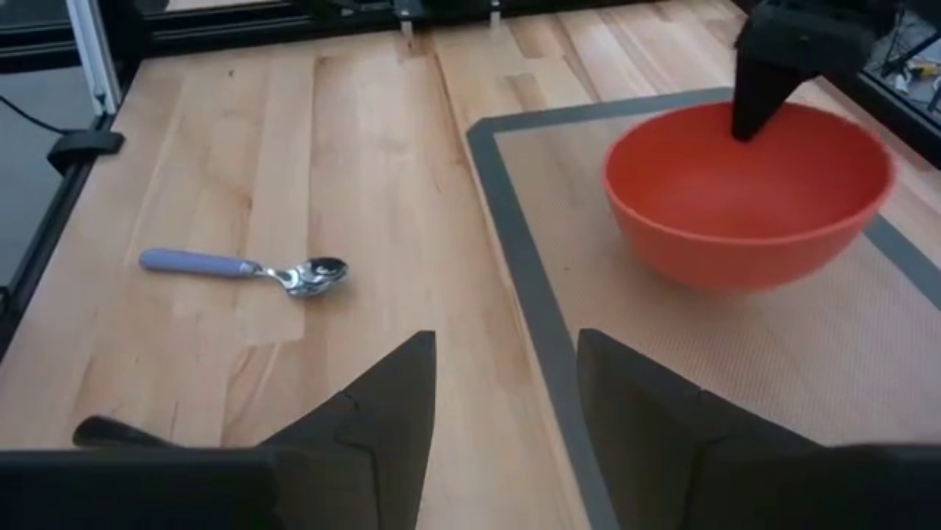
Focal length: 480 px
Along the tool axis, the red bowl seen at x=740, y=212 sits beyond the tool tip by 23 centimetres.
Along the tool axis, the blue handle sits beyond the tool tip by 23 centimetres.
Seen from the wrist camera, the red bowl is offset from the fingertips by 18 centimetres to the right.
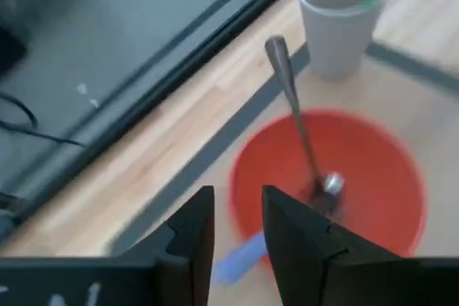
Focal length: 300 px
Along the tool axis, the red bowl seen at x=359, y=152 sits beyond the tool tip by 17 centimetres.
Seen from the wrist camera, the red bowl is offset from the fingertips by 13 centimetres to the right.
